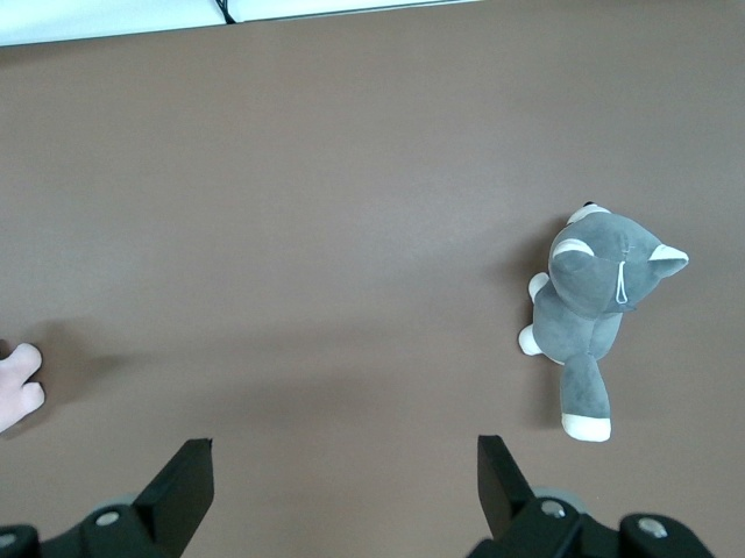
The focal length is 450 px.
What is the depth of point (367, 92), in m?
0.607
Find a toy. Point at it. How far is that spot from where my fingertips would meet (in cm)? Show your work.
Where the fingertips would meet: at (345, 444), depth ≈ 16.4 cm
Toy: at (21, 398), depth ≈ 60.4 cm
Ahead = object depth − fingertip depth = 60.4 − 16.4 = 44.0 cm
Right of the fingertips ≈ -46.8 cm
Down from the fingertips ≈ 9.9 cm
Total distance = √(ahead² + right² + down²) = √(44.0² + (-46.8)² + 9.9²) = 65.0 cm
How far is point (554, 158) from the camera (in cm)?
60.2
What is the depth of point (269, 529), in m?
0.635
